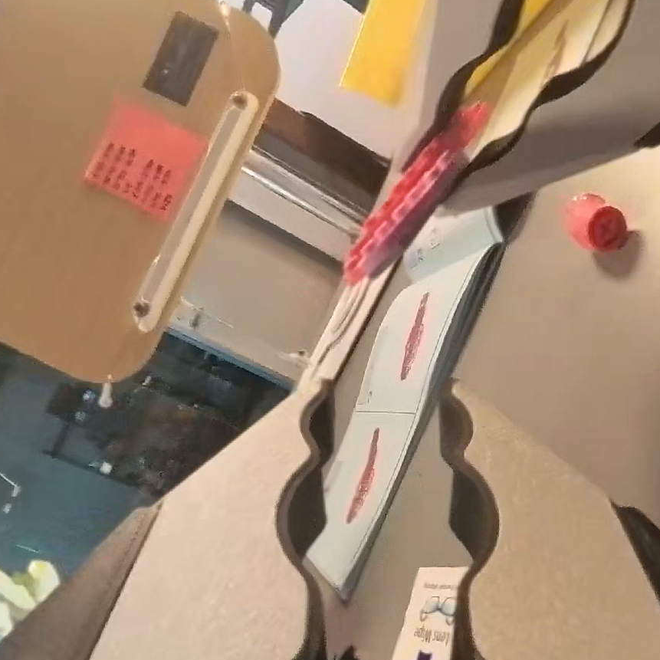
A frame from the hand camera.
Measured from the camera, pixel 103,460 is 4.982 m away.
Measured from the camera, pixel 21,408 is 5.228 m away.
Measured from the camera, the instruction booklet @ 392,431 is 0.332 m away.
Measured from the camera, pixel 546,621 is 0.068 m away.
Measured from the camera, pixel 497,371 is 0.258 m away.
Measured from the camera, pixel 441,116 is 0.176 m away.
